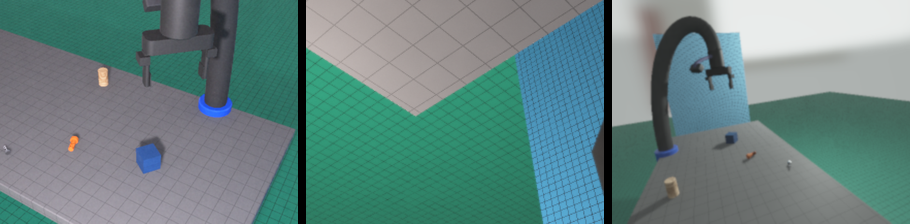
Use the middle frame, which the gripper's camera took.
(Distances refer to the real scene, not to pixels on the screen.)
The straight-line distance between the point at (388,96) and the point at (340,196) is 5.6 ft.
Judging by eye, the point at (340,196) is 7.0 ft from the camera.
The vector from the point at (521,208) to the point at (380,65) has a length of 6.2 ft.
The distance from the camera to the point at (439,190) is 6.9 ft.
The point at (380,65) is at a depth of 1.5 ft.
